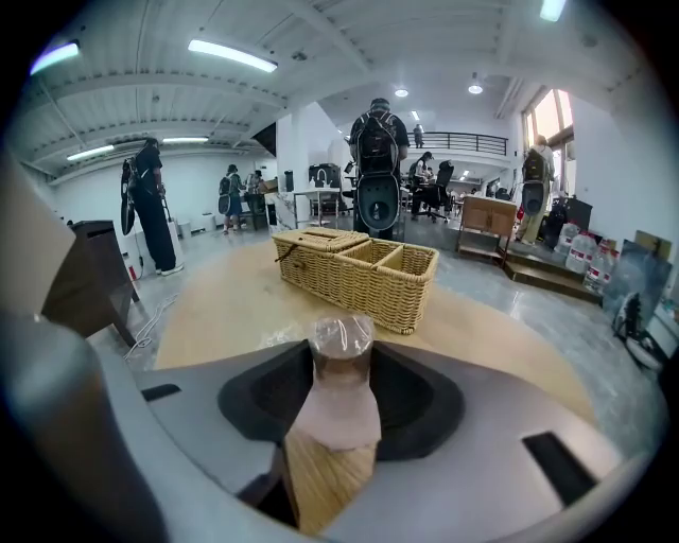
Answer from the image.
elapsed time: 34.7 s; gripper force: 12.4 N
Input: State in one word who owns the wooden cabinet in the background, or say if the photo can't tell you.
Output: Unknown
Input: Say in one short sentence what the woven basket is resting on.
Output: The woven basket is on a light wooden table.
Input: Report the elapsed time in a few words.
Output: 34.7 s
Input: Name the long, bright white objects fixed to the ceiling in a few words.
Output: Ceiling lights
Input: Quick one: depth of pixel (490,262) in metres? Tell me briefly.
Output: It's roughly 1.64 metres from the lens.
